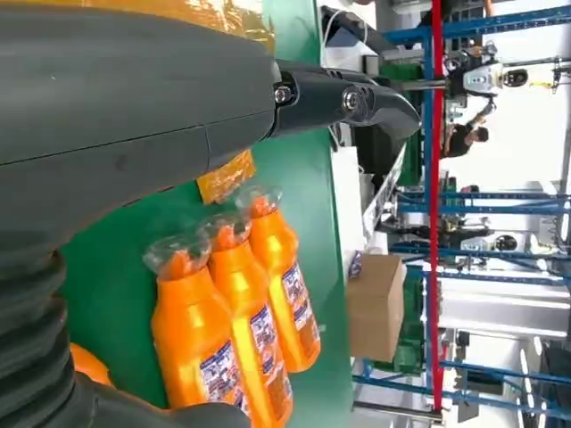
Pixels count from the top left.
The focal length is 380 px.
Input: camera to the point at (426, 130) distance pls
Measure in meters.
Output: 2.244
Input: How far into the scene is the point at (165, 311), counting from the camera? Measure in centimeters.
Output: 37.7
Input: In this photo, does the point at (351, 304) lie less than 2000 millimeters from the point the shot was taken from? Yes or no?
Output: Yes.
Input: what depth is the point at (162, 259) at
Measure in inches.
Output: 14.8
